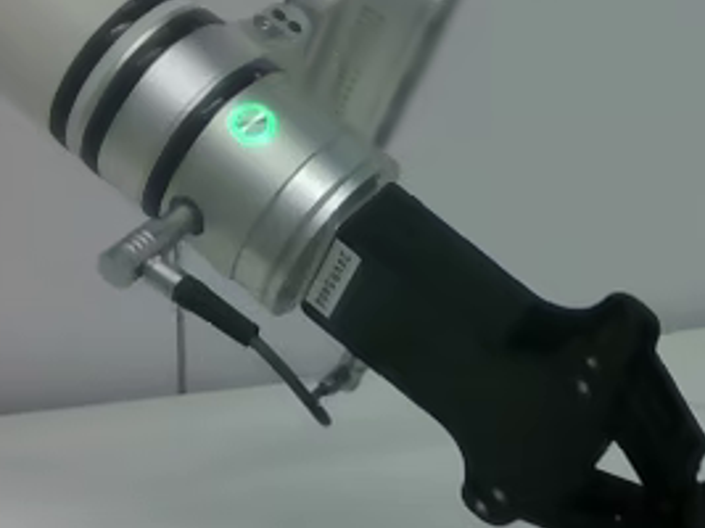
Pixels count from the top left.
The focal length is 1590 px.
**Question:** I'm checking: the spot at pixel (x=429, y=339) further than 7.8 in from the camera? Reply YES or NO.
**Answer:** YES

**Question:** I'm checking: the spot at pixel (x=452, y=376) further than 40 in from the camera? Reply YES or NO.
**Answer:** NO

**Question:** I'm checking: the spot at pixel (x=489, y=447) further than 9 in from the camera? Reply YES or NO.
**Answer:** YES

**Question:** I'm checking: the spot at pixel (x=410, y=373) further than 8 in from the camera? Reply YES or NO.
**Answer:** YES

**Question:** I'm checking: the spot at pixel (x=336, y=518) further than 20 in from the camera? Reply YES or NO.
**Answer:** YES

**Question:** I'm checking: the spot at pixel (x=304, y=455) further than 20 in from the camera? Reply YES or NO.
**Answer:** YES

